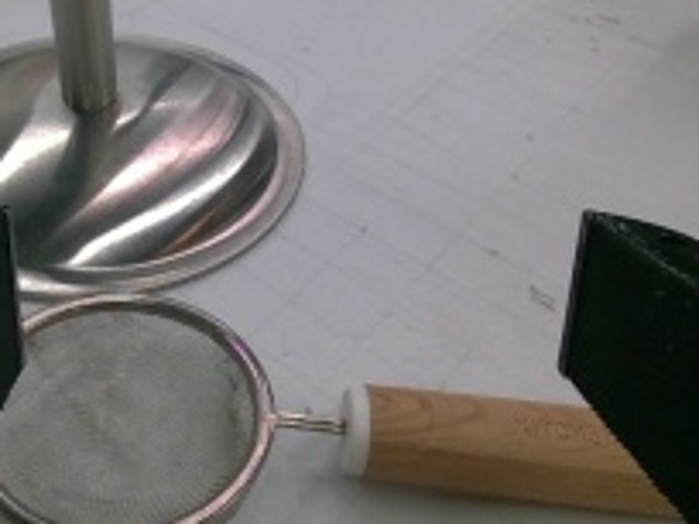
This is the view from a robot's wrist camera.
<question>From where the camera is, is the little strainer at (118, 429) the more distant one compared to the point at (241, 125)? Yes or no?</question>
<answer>No.</answer>
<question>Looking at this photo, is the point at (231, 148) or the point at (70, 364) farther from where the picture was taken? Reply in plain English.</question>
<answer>Between the point at (231, 148) and the point at (70, 364), the more distant from the lens is the point at (231, 148).</answer>
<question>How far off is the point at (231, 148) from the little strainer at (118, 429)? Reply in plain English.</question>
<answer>Measured point to point, the little strainer at (118, 429) and the point at (231, 148) are 11.2 cm apart.</answer>
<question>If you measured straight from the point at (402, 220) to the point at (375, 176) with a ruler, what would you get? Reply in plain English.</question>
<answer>As the crow flies, the point at (402, 220) to the point at (375, 176) is 2.3 cm.</answer>
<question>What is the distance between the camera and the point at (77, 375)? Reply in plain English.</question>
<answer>The point at (77, 375) is at a depth of 18.4 cm.</answer>
